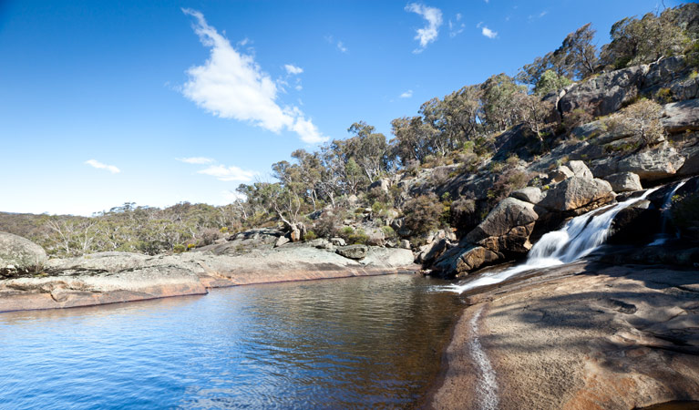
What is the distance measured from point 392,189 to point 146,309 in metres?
48.0

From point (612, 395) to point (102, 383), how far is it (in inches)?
505

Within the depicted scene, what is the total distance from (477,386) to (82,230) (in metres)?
81.3

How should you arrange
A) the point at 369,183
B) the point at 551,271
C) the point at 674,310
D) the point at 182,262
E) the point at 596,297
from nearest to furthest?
the point at 674,310, the point at 596,297, the point at 551,271, the point at 182,262, the point at 369,183

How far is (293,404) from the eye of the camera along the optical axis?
21.4 ft

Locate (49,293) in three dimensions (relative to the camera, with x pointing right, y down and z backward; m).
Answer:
(-21.77, 6.45, -19.86)

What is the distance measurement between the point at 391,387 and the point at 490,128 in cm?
7933

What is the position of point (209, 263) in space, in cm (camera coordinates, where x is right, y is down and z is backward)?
(-1541, 645, -3003)

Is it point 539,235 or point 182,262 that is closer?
point 539,235

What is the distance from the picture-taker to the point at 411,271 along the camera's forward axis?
112ft

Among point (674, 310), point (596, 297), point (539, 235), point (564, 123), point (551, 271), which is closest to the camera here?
point (674, 310)

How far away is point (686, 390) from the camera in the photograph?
5.17m

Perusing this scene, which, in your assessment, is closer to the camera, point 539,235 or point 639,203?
point 639,203

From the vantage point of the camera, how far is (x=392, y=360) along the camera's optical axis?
871cm

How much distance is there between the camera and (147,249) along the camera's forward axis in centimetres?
5881

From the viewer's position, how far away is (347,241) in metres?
43.3

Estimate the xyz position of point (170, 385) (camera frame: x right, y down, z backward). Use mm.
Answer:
(-5113, 5178, -7828)

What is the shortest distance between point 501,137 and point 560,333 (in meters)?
49.5

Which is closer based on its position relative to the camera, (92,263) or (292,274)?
(92,263)

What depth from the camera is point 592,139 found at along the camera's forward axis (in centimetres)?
2819

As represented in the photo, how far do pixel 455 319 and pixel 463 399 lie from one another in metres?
6.73

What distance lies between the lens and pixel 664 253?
1102 centimetres

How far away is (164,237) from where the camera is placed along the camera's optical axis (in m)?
59.9
